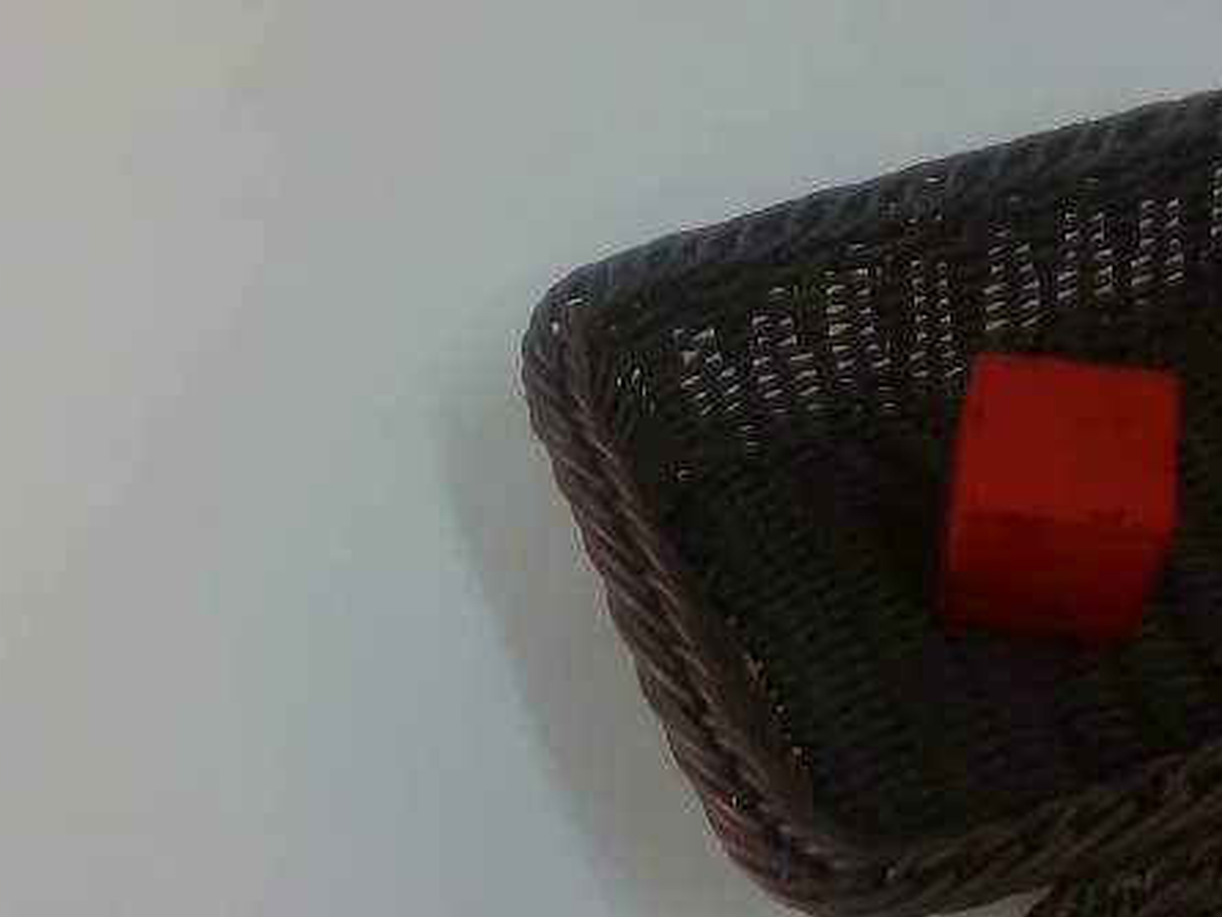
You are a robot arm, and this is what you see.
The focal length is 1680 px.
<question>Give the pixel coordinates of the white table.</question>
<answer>(138, 550)</answer>
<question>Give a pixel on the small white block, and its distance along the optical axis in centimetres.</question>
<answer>The camera can't see the small white block from here.</answer>
